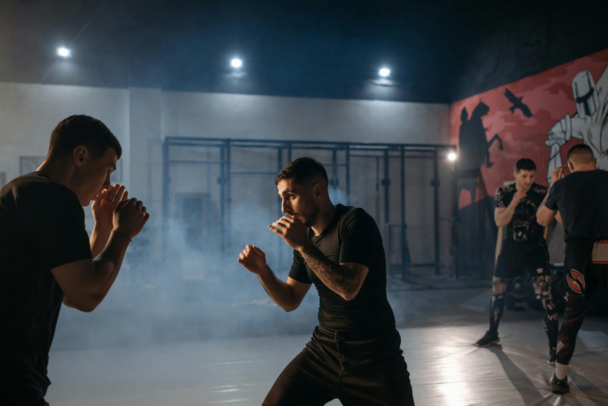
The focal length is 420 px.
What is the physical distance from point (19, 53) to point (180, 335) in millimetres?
5585

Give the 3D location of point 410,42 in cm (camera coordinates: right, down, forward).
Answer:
(186, -281, 732)

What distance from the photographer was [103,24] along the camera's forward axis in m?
6.30

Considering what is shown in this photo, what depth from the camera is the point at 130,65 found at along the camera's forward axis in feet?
23.4

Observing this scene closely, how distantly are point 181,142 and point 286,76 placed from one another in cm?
230

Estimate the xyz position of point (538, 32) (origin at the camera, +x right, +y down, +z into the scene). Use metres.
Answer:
(3.60, -2.62, 6.45)

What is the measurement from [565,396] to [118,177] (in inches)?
276

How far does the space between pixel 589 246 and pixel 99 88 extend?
7569 millimetres

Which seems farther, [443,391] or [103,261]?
[443,391]

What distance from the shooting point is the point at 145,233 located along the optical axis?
689 cm

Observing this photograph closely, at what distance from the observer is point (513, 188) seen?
3.62m

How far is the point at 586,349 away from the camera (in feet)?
12.2

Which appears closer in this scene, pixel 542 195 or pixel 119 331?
pixel 542 195

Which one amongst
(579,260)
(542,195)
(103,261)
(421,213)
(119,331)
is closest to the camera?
(103,261)

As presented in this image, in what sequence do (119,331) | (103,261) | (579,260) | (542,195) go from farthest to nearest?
(119,331) > (542,195) > (579,260) > (103,261)

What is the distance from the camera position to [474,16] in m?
7.01

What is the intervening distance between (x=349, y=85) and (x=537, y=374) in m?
6.36

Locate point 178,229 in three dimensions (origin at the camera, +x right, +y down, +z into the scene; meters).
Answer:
(-2.20, 0.47, 7.33)

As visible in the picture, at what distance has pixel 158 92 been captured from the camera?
7.50 metres

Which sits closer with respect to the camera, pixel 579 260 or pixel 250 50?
pixel 579 260

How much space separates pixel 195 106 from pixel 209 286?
3.32 meters

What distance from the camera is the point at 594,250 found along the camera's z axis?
273cm

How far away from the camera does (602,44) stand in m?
5.31
